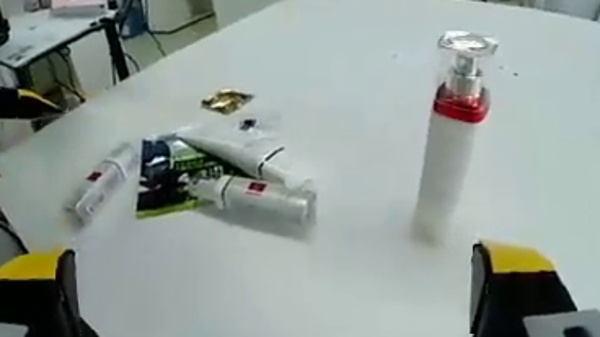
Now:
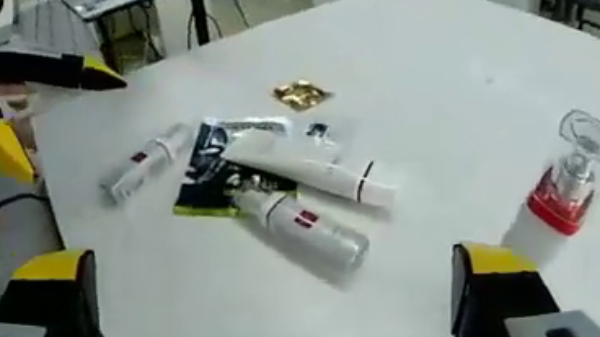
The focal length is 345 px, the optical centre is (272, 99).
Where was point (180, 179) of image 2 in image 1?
[135, 189]
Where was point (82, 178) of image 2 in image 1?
[45, 205]
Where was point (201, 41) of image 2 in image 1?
[121, 77]
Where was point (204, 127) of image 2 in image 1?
[146, 143]
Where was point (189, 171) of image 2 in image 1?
[142, 181]
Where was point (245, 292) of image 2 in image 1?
[219, 264]
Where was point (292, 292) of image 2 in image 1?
[260, 254]
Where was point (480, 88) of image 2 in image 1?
[387, 65]
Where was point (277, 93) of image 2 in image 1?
[205, 103]
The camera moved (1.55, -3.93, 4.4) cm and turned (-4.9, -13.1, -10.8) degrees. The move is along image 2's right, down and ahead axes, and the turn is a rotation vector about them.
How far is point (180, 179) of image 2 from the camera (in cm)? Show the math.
Match in image 1: (135, 189)
Lens distortion: too large to triangulate
Depth by eye ~ 35.4 cm
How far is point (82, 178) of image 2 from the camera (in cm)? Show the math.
Match in image 1: (45, 205)
Lens distortion: too large to triangulate
Depth by eye ~ 36.0 cm
